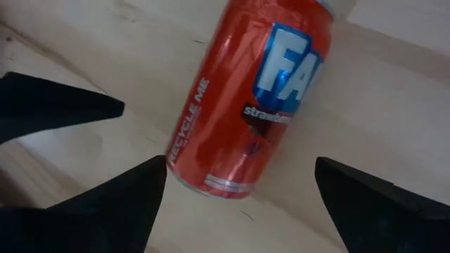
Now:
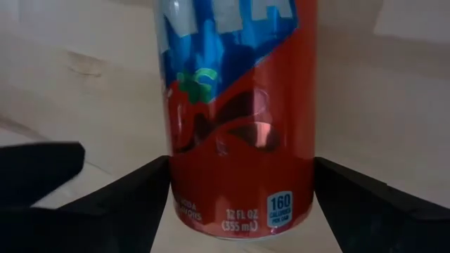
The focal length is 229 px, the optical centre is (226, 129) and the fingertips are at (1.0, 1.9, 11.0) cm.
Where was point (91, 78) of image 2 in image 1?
[127, 22]
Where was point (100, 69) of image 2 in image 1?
[136, 16]
